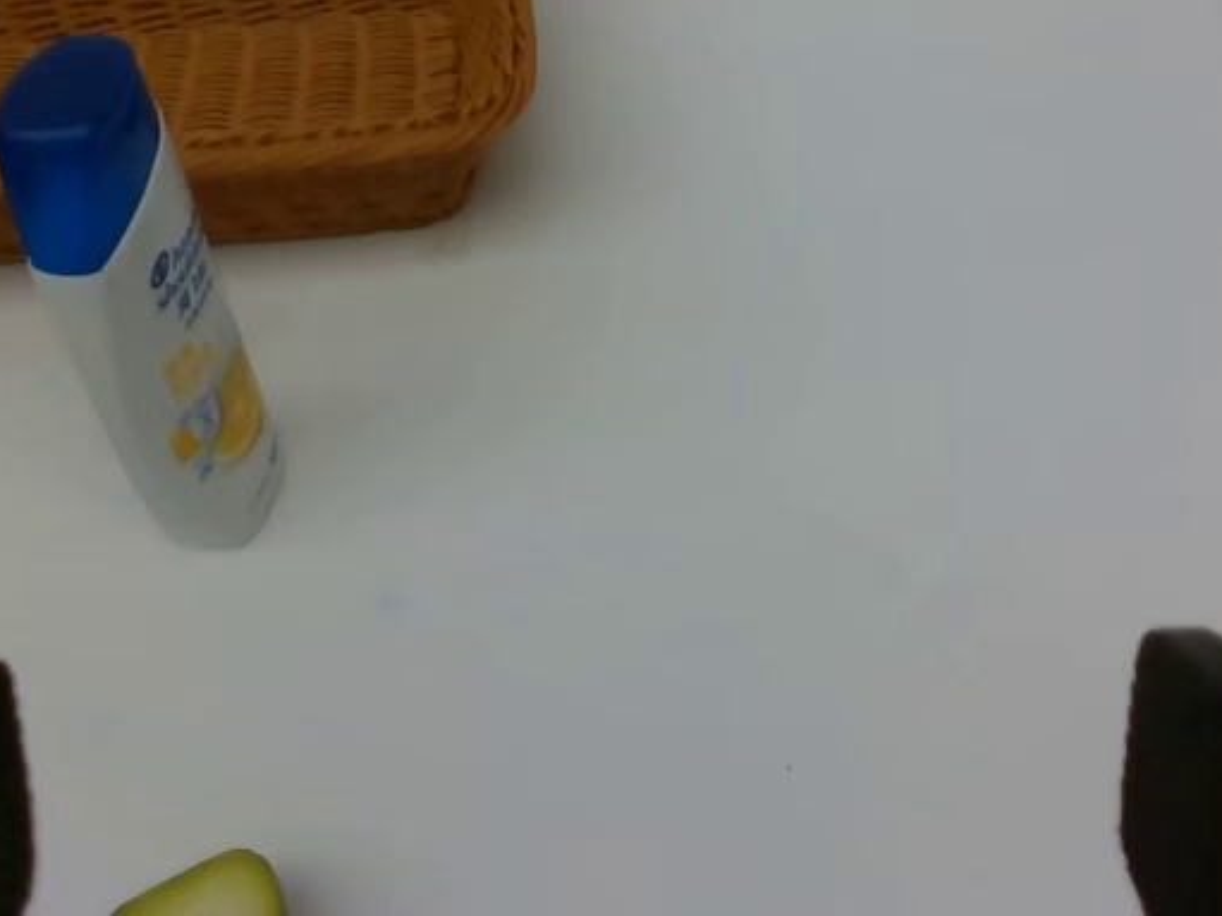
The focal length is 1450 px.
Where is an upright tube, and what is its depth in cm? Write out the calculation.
Location: (147, 321)
Edge pixels: (56, 326), (214, 269)
Size in pixels = √((214 - 56)² + (326 - 269)²) = 168 px
Real size ≈ 4.8 cm
Depth = focal length × real size / size in pixels = 1450 × 4.8 / 168 = 41.4 cm
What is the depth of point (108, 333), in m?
0.39
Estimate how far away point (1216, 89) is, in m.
0.60
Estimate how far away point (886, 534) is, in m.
0.46
